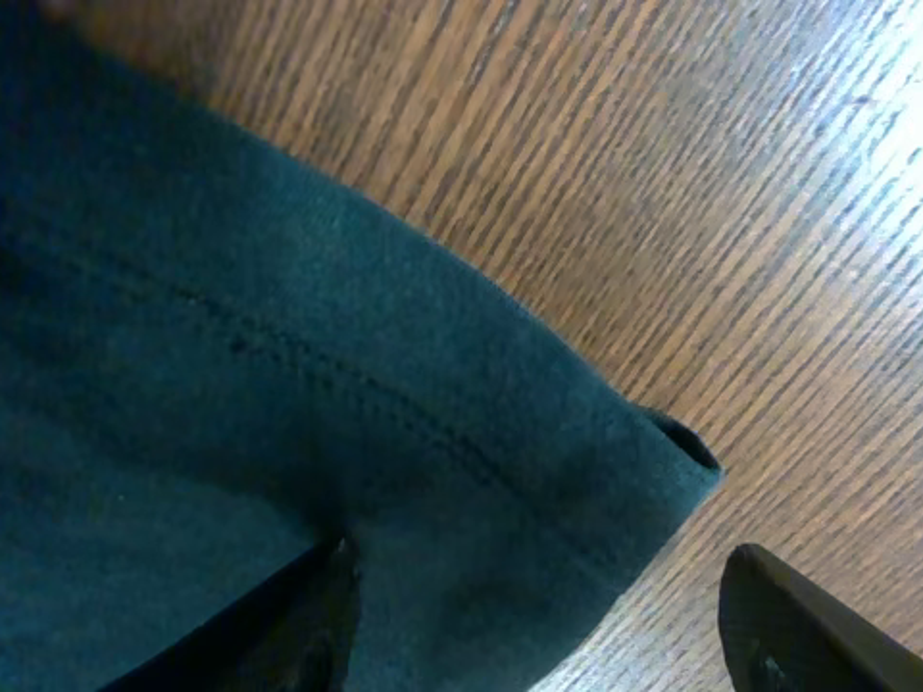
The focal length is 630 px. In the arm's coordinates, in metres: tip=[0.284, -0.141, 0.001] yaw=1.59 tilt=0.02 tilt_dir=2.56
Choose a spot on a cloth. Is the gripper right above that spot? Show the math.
Cloth: pixel (243, 383)
Spot straight below the gripper: (537, 545)
Offset right in the image ≈ -0.041 m
Offset up in the image ≈ 0.030 m
Image right, in the arm's axes = (cos(yaw), sin(yaw)) = (cos(1.59), sin(1.59)) = (-0.019, 1.000)
Image up, in the arm's axes = (-sin(yaw), cos(yaw)) = (-1.000, -0.019)
Move = offset right × image right + offset up × image up = -0.041 × (-0.019, 1.000) + 0.030 × (-1.000, -0.019) = (-0.029, -0.042) m
Target = tip + move = (0.284, -0.141) + (-0.029, -0.042) = (0.255, -0.183) m
Length of the move = √((-0.029)² + (-0.042)²) = 0.051 m
Lined up (within 0.02 m)? 0.051 ≥ 0.02, so no
